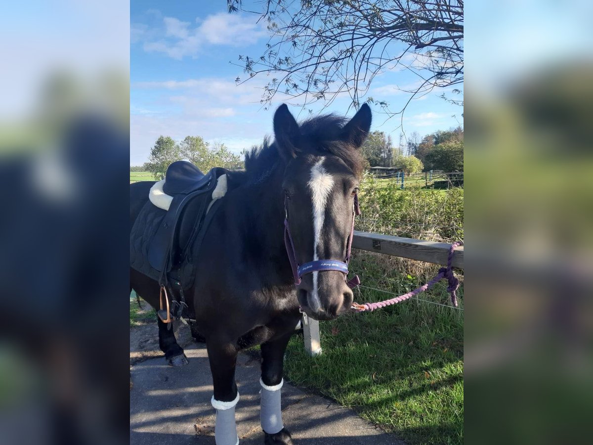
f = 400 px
distance between the white leg wrap at [271, 408] and the pink lead rope at [422, 288] = 0.76 m.
depth of the pink lead rope at [422, 288] = 1.35 m.
